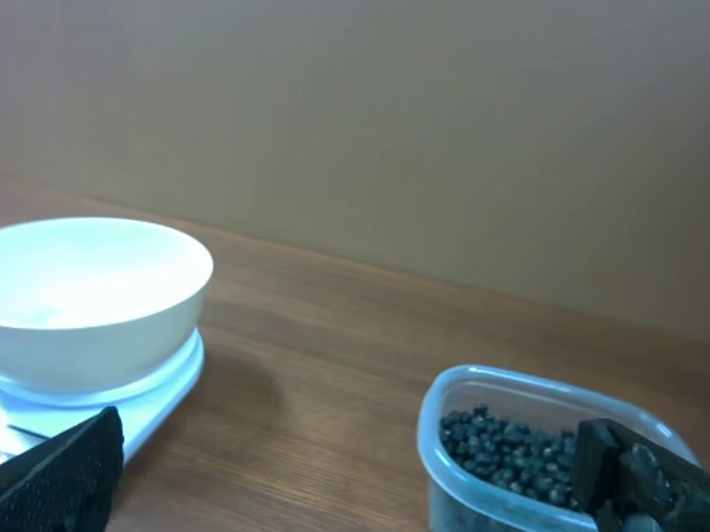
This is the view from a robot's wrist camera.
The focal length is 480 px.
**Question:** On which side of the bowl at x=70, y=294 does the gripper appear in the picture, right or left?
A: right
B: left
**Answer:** A

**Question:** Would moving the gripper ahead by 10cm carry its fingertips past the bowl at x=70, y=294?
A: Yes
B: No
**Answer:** B

